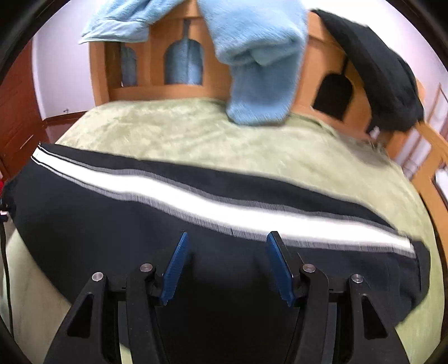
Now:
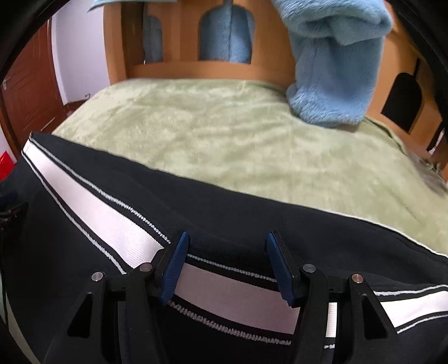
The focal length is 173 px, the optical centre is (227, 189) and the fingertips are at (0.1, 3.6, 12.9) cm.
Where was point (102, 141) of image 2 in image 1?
[102, 148]
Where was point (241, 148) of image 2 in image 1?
[189, 146]
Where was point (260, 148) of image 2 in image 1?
[200, 145]
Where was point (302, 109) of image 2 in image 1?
[234, 116]
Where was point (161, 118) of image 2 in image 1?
[140, 131]
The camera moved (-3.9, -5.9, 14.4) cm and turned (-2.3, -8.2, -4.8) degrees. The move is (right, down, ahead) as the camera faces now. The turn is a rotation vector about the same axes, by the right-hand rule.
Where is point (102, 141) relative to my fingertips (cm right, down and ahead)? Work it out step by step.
In image 1: (102, 148)
Lens distortion: too large to triangulate
Depth: about 21.0 cm
Right of the camera: about -19.5 cm
Down from the camera: about -7.5 cm
Offset = (right, down, depth) - fingertips = (-19.5, -7.5, 21.0) - (0.1, 3.6, 12.9) = (-19.6, -11.1, 8.1) cm
Between the fingers? no
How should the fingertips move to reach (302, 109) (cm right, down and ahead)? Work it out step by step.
In image 1: (234, 116)
Lens distortion: too large to triangulate
Depth: about 26.9 cm
Right of the camera: about 13.6 cm
Down from the camera: about -14.6 cm
Offset = (right, down, depth) - fingertips = (13.6, -14.6, 26.9) - (0.1, 3.6, 12.9) = (13.5, -18.2, 14.0) cm
Between the fingers? no
